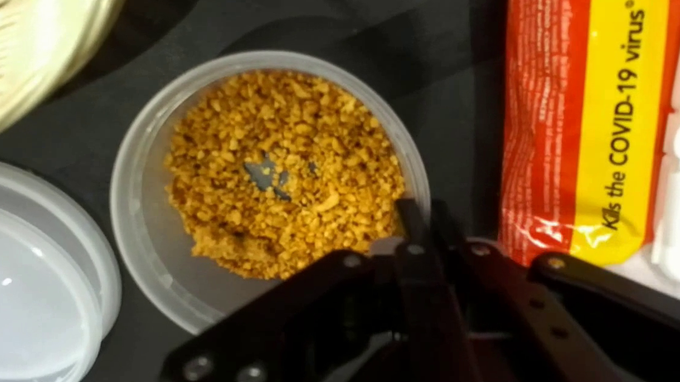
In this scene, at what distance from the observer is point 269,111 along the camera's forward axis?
0.173 meters

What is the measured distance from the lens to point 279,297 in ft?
0.340

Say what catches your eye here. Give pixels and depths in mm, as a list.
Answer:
- red wipes pack (546,115): 148 mm
- plastic bowl (159,239): 186 mm

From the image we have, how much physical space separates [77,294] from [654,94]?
240mm

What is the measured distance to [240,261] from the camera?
0.192m

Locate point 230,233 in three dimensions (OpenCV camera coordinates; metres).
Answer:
(-0.047, 0.018, 0.191)

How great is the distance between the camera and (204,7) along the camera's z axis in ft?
0.551

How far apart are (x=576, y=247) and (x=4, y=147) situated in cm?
23.2

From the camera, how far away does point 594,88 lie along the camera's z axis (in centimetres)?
13.6

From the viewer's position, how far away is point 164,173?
185 millimetres

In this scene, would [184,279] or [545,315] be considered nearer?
[545,315]

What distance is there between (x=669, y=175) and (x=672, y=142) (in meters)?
0.011

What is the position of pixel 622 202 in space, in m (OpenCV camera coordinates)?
(0.094, 0.004, 0.148)

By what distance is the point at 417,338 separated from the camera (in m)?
0.085

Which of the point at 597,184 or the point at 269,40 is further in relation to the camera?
the point at 269,40

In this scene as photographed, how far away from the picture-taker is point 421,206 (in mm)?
161

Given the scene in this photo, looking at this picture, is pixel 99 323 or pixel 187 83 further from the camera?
pixel 99 323

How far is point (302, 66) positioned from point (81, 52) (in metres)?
0.067
